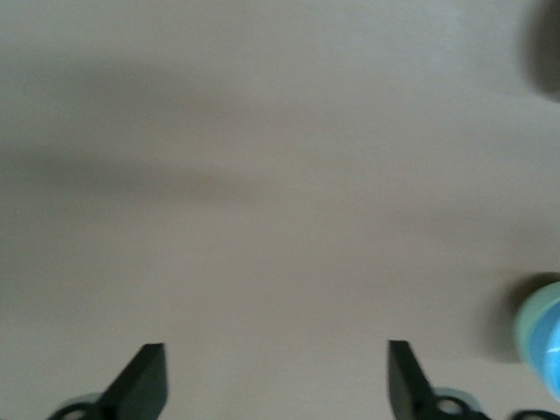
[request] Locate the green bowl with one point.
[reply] <530, 320>
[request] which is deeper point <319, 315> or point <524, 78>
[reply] Point <319, 315>.
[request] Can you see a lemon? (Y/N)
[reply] N.
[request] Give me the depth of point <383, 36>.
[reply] 15.9 inches.
